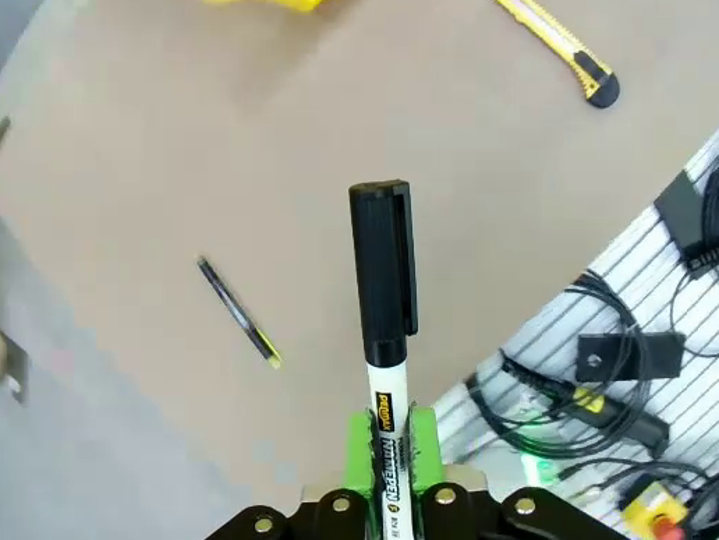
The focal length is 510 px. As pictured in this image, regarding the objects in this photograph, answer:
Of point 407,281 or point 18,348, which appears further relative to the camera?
point 18,348

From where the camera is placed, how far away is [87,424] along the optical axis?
166.4 cm

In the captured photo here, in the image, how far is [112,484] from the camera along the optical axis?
5.626 feet

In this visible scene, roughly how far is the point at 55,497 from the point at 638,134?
2453mm

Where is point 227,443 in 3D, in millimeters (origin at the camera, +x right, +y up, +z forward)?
(-153, -199, 547)

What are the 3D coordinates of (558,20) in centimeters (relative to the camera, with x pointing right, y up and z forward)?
(17.9, 22.8, 39.6)

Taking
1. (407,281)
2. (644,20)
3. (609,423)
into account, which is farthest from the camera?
(609,423)

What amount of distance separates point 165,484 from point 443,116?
1722mm

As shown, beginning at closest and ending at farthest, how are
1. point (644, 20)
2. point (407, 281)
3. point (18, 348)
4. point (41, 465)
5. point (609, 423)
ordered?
point (407, 281) < point (644, 20) < point (609, 423) < point (18, 348) < point (41, 465)

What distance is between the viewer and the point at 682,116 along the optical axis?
1.278 feet

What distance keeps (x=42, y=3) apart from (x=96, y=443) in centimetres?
168.4

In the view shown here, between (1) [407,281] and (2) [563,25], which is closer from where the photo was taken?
(1) [407,281]

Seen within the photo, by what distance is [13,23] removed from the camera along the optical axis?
1.466 meters

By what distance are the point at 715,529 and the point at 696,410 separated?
21.9cm

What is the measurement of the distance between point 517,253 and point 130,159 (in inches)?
16.06

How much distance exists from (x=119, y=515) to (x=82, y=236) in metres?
1.746

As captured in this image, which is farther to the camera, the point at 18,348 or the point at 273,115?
the point at 18,348

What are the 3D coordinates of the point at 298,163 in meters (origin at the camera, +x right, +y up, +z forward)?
(-0.057, 0.100, 0.466)

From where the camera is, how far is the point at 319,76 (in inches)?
17.55

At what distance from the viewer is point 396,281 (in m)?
0.126

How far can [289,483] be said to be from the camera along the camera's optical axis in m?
0.542

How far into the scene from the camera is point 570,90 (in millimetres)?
407

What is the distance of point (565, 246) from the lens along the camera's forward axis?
0.435 meters
